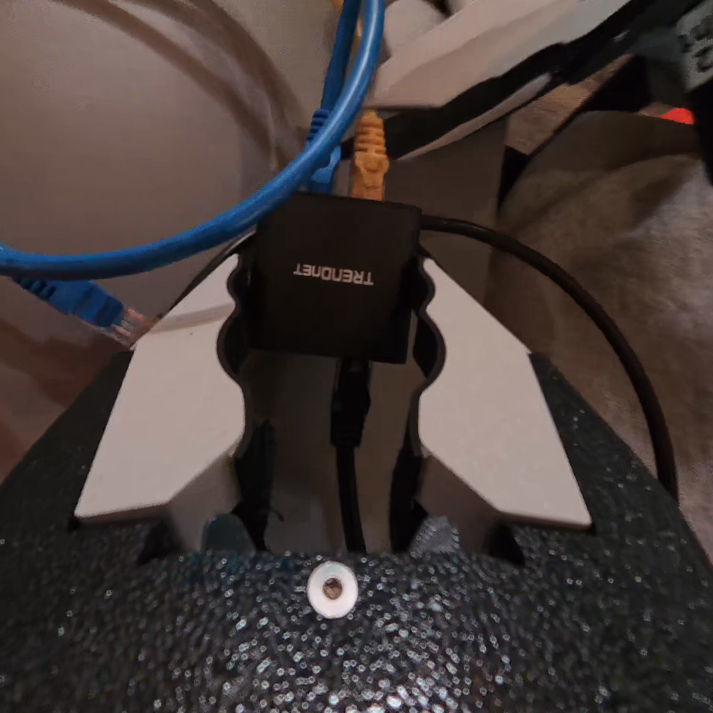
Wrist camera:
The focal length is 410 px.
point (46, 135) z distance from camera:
13 cm.
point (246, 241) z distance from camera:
15 cm.
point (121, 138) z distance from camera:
14 cm.
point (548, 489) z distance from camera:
7 cm.
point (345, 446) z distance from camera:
14 cm.
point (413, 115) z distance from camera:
14 cm.
